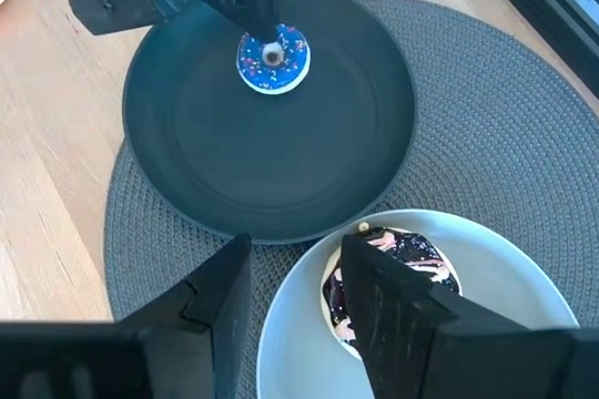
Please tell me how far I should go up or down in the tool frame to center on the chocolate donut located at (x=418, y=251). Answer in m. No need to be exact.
down 0.05 m
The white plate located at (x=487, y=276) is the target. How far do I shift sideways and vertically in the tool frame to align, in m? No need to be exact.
right 0.14 m / down 0.07 m
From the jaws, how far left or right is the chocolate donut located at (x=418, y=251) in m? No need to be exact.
right 0.08 m
